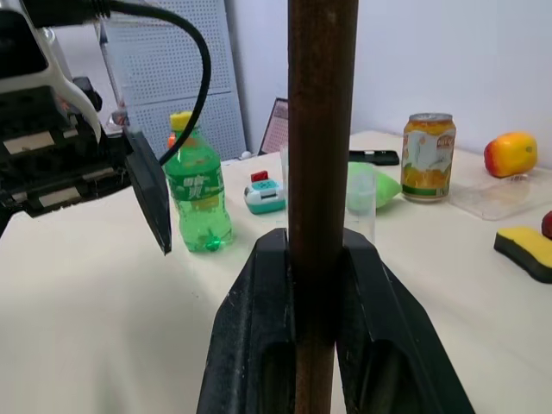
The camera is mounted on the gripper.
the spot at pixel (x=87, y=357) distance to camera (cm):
26.8
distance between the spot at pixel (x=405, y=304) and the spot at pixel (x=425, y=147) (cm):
42.4
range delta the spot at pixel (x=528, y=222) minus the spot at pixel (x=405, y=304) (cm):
33.1
